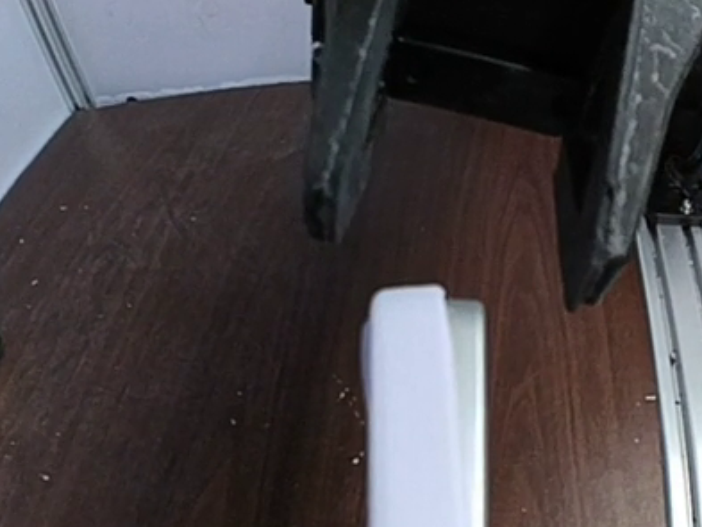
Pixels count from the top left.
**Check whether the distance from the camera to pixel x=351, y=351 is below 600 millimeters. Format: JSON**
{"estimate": true}

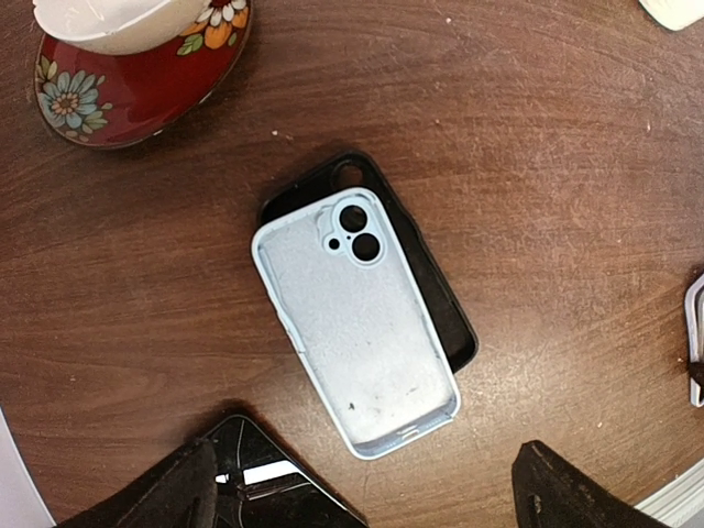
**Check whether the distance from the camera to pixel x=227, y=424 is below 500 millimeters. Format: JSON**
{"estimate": true}

